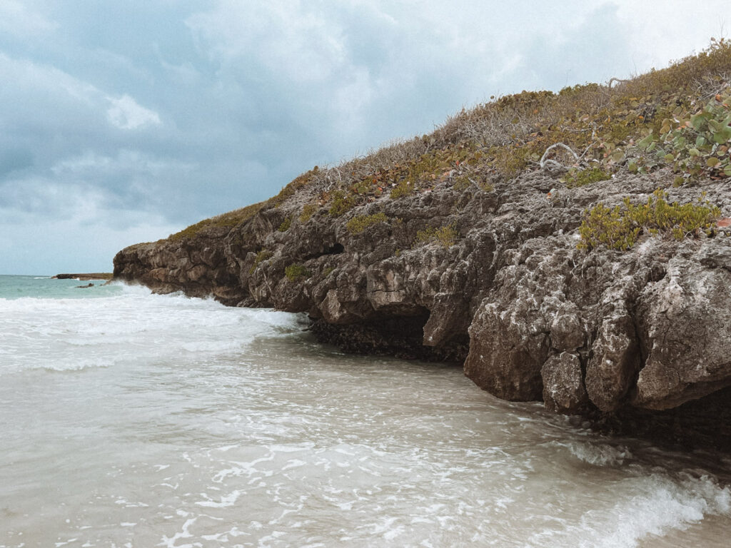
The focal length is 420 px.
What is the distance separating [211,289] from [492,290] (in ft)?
75.0

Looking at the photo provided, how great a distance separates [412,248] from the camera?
11.0m

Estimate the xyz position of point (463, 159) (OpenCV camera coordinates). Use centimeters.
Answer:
(317, -370, 1368)

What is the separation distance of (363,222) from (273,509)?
8.92 metres

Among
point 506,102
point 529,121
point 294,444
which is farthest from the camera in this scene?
point 506,102

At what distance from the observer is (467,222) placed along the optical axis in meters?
10.4

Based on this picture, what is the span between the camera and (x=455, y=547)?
3.65 meters

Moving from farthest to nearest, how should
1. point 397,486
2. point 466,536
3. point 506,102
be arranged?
point 506,102, point 397,486, point 466,536

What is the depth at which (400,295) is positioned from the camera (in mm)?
10570

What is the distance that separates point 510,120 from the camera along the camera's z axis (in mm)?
16797

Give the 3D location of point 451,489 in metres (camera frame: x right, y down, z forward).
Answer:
(0.94, 2.36, 4.62)

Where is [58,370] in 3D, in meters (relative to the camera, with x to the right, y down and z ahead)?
(-6.86, 2.16, 9.45)

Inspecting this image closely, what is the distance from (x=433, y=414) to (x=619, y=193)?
17.3 ft

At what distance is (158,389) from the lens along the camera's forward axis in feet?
26.9

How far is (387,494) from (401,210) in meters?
8.29

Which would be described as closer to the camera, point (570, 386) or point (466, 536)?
point (466, 536)

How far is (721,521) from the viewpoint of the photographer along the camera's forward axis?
4.14m

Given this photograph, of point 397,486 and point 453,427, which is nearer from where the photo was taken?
point 397,486

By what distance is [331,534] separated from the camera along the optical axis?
3.81 metres

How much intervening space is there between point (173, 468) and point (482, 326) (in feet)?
15.4

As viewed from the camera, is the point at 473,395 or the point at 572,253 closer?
the point at 572,253

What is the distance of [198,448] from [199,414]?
4.64ft

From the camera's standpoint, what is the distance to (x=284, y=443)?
575 cm
